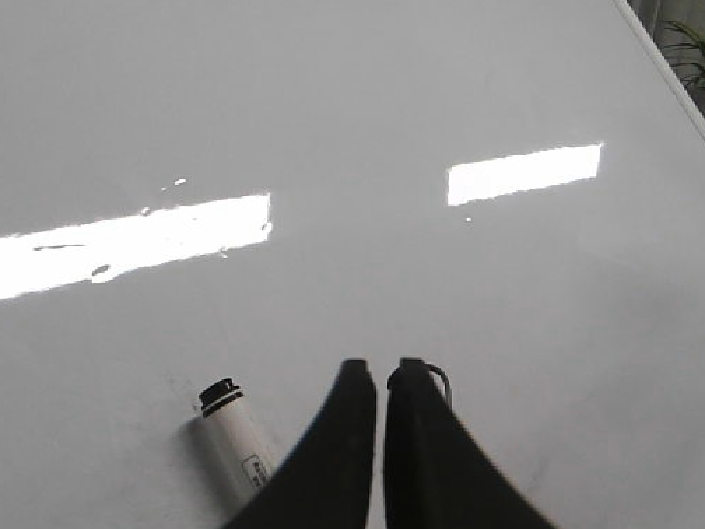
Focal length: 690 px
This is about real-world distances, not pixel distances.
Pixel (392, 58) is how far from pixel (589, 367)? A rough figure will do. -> about 219 millimetres
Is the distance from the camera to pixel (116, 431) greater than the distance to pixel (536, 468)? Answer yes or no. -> no
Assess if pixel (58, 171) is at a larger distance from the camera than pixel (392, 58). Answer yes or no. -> no
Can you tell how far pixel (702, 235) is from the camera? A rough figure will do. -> about 516 millimetres
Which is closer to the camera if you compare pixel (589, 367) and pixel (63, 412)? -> pixel (63, 412)
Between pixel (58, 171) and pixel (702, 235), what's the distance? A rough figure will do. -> about 450 millimetres
